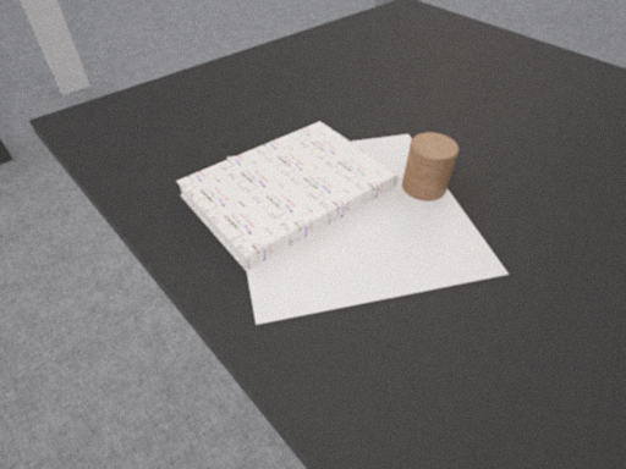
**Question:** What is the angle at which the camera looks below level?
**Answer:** 46 deg

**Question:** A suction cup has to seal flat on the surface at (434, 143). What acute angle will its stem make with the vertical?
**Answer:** 0 deg

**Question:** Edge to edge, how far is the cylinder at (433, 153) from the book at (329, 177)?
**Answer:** 0.9 centimetres

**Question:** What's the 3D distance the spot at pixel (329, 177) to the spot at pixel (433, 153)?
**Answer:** 12.8 centimetres

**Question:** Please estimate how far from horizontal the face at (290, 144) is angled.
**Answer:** 0 deg

